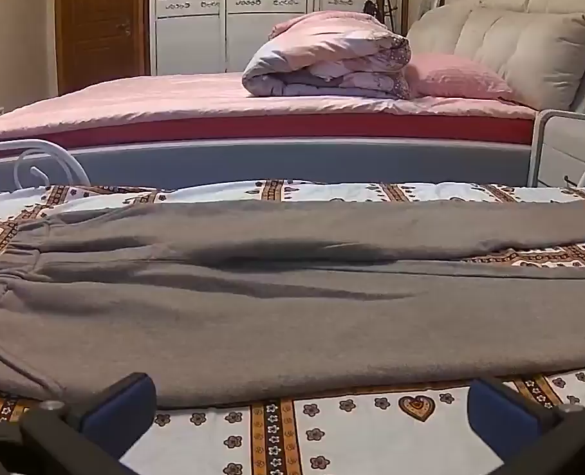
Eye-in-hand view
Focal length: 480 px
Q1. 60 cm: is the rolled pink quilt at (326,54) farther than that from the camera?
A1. yes

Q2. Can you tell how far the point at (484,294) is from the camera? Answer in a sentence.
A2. The point at (484,294) sits 45.8 cm from the camera.

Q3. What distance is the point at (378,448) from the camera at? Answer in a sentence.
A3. Measured from the camera, the point at (378,448) is 28.2 cm away.

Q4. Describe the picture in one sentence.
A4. A pair of grey-brown trousers lies flat on a white patterned cloth in front of a gripper, with a pink-covered bed and a wooden door in the background.

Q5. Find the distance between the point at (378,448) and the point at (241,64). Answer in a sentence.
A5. Measured point to point, the point at (378,448) and the point at (241,64) are 403.2 cm apart.

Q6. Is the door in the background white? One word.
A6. No

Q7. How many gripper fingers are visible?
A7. Two gripper fingers

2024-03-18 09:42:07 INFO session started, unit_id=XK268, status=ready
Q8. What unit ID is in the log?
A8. XK268

